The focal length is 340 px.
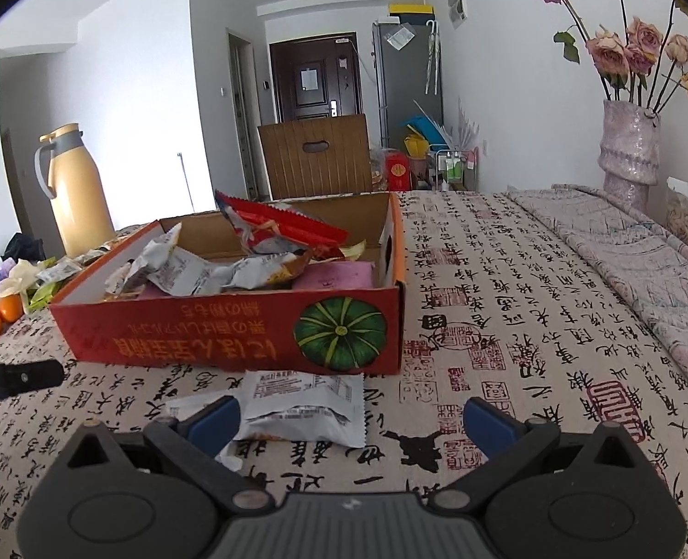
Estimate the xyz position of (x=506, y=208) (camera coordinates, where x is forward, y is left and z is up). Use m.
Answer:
(0.549, -0.284, 0.132)

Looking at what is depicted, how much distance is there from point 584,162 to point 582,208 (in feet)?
1.384

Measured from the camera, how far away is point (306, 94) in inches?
164.53

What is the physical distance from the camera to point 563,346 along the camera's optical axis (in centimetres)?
22.6

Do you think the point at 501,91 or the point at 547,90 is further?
the point at 501,91

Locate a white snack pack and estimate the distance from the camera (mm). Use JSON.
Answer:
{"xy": [306, 407], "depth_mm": 178}

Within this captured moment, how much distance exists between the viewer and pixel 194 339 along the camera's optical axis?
8.85 inches

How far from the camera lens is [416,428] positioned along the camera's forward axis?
0.594 ft

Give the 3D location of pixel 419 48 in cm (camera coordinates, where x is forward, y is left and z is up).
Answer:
(239.9, -61.5, 200.0)

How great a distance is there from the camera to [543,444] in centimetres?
6.6

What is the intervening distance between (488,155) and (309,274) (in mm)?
1725

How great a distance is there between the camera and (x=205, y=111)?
2.461 m

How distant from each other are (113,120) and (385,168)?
8.192ft

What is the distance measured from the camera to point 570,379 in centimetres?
19.4

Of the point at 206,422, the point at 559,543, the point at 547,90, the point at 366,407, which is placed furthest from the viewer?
the point at 547,90

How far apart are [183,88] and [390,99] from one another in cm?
173.0

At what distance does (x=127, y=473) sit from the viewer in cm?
5.2

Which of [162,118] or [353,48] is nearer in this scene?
[162,118]
